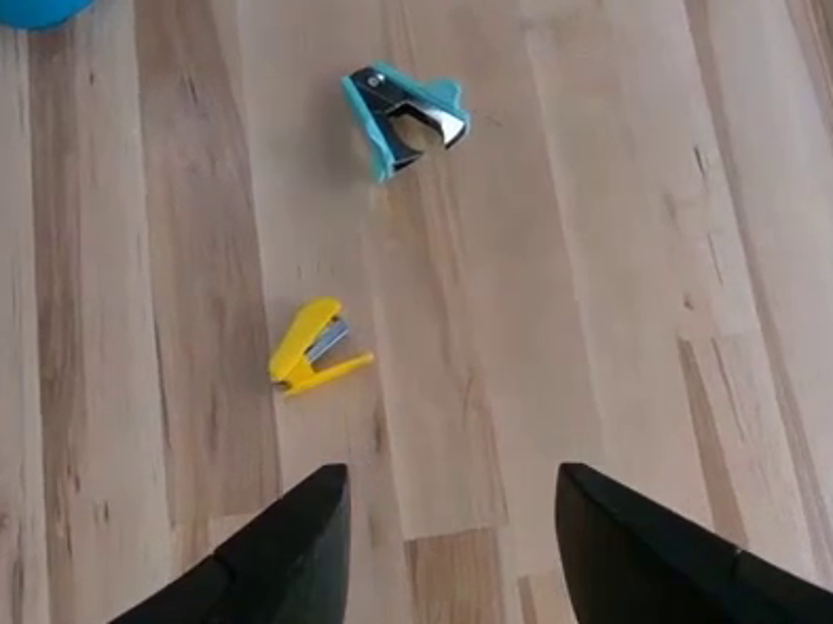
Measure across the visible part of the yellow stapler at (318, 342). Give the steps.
True size: about 3.5 cm
Opposite edges: (270, 367), (347, 328)
Size in the image = sqrt((347 - 270)^2 + (367 - 328)^2) = 86 px
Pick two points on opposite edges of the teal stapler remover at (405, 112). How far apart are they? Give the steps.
True size: about 4.3 cm
Opposite edges: (364, 127), (459, 93)
Size in the image = sqrt((459 - 364)^2 + (127 - 93)^2) = 101 px
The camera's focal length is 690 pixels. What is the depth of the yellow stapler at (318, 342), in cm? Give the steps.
Distance from the camera = focal length * true size / size in the image = 690 * 3.5 / 86 = 28.1 cm
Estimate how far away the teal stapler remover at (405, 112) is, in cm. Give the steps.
Distance from the camera = focal length * true size / size in the image = 690 * 4.3 / 101 = 29.4 cm
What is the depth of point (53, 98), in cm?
28.7
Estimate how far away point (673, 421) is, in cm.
30.0
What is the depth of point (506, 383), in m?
0.292
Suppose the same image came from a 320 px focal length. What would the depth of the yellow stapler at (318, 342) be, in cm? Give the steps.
Distance from the camera = focal length * true size / size in the image = 320 * 3.5 / 86 = 13.0 cm
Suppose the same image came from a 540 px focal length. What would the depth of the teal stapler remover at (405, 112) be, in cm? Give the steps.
Distance from the camera = focal length * true size / size in the image = 540 * 4.3 / 101 = 23.0 cm
